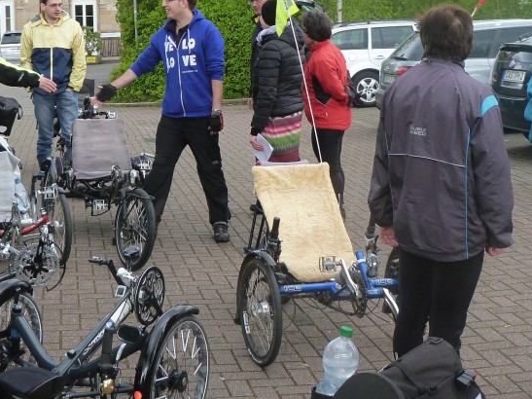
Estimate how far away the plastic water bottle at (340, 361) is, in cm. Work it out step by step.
Opposite edges: (346, 325), (332, 396)
Real size ~ 25.8 cm
Size in pixels = sqrt((346 - 332)**2 + (396 - 325)**2) = 72 px
Focal length ~ 930 px
Distance from the camera = focal length * real size / size in pixels = 930 * 25.8 / 72 = 333.2 cm
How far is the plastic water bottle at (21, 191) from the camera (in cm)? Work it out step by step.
Opposite edges: (13, 167), (26, 216)
Real size ~ 36.0 cm
Size in pixels = sqrt((26 - 13)**2 + (216 - 167)**2) = 51 px
Distance from the camera = focal length * real size / size in pixels = 930 * 36.0 / 51 = 656.5 cm
